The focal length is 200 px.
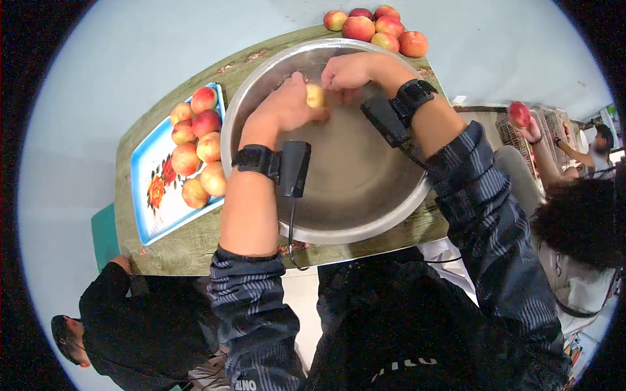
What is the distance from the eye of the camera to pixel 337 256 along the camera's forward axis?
36.1 cm

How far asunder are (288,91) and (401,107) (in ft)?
0.573

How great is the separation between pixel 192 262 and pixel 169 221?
132 mm

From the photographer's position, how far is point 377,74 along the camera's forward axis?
22.7 centimetres

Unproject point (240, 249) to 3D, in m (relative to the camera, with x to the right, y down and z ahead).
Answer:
(-0.098, 0.049, 0.216)

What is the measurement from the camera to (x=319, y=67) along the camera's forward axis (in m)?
0.309

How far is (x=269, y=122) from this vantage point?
24.7cm

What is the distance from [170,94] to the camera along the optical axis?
0.445 m

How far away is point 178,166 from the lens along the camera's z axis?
345mm

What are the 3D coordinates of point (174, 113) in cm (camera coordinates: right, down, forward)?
(-38.0, -23.9, 36.3)

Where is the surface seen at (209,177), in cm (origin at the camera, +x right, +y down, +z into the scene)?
(-21.6, -5.5, 33.1)

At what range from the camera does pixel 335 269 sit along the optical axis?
48.0cm

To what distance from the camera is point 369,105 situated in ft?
0.775

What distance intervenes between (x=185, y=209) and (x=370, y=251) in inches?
17.18

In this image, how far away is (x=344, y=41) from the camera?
252 mm

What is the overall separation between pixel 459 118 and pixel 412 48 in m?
0.293
